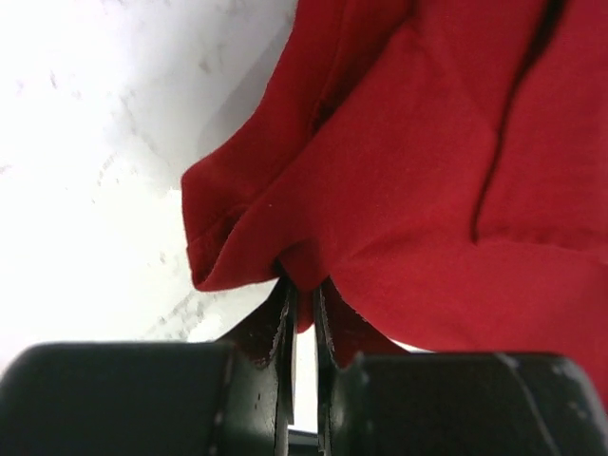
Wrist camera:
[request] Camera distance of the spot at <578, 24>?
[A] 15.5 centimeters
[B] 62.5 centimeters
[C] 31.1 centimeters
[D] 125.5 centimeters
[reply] [A]
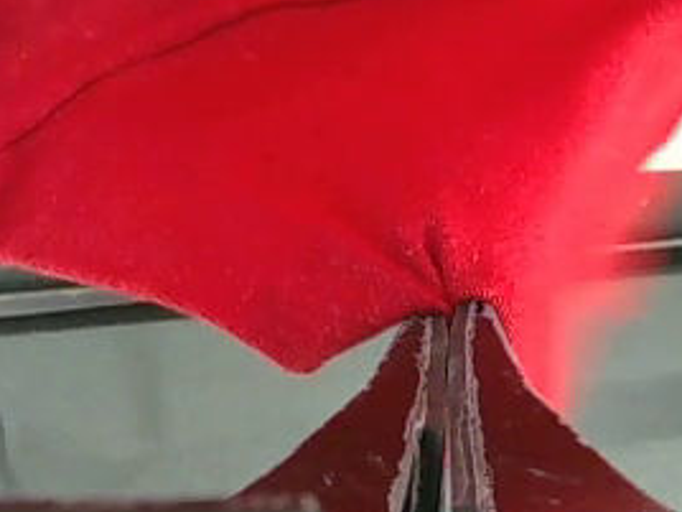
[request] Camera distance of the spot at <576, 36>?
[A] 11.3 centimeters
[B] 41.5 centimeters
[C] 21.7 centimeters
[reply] [C]
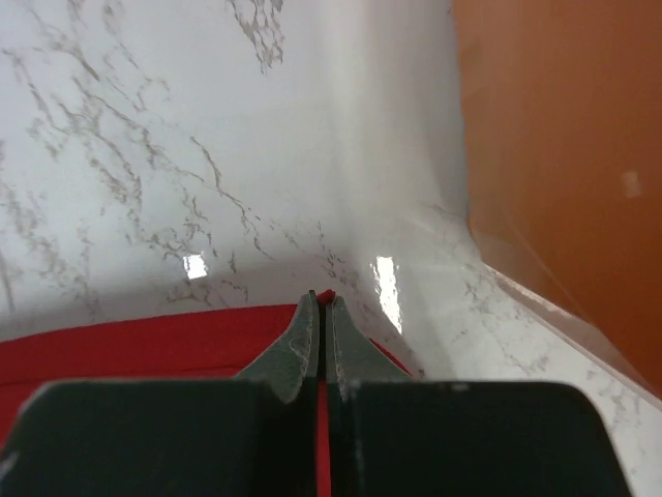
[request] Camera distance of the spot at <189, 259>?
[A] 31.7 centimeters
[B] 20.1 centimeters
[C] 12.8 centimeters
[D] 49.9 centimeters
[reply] [B]
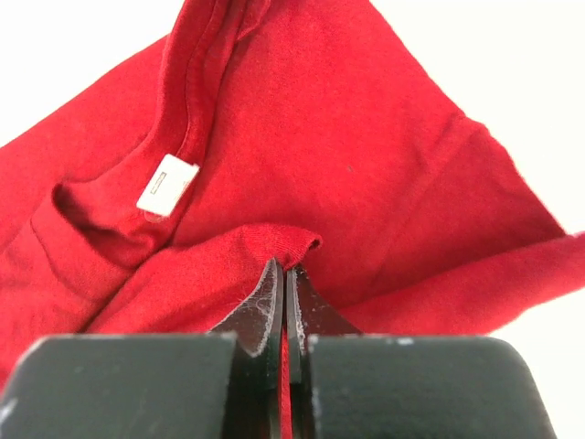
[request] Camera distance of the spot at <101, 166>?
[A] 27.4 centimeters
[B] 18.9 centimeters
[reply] [B]
